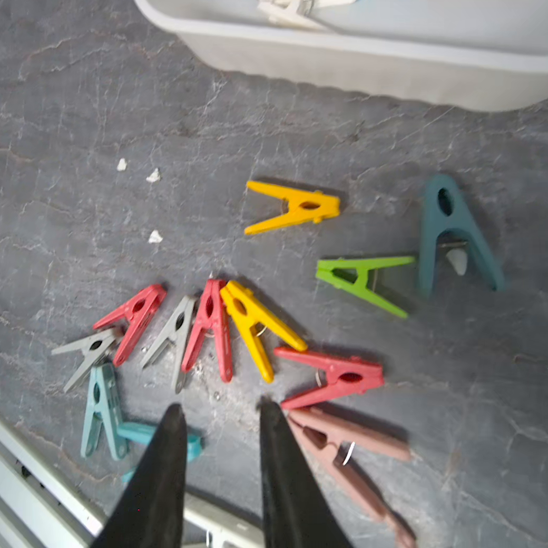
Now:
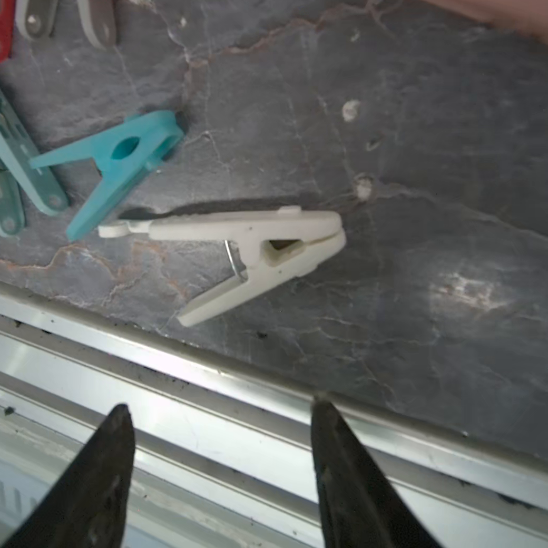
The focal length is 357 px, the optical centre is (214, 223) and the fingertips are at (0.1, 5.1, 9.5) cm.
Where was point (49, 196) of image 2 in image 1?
[119, 448]
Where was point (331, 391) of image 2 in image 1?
out of view
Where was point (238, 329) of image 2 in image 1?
out of view
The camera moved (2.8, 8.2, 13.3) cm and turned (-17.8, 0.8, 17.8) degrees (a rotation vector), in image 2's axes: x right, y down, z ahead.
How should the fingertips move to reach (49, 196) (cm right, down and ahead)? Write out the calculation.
Match in image 1: (119, 448)
Lens distortion: small, but non-square pixels can throw off triangulation
Estimated depth: about 12.9 cm
Right of the camera = (x - centre x) * depth / focal length = (49 - 214) * 12.9 / 357 = -6.0 cm
Down from the camera = (y - centre y) * depth / focal length = (196 - 223) * 12.9 / 357 = -1.0 cm
Offset = (right, down, depth) - fingertips = (-6.0, -1.0, 12.9) - (0.1, 5.1, 9.5) = (-6.1, -6.1, 3.4) cm
Between the fingers? no
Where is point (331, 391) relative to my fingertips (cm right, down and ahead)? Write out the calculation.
Match in image 1: out of view, so can't triangulate
Estimated depth: about 11.9 cm
Right of the camera: about 3.9 cm
Down from the camera: about 5.2 cm
Offset = (right, down, depth) - fingertips = (3.9, 5.2, 11.9) - (0.1, 5.1, 9.5) = (3.8, 0.1, 2.4) cm
Between the fingers? no
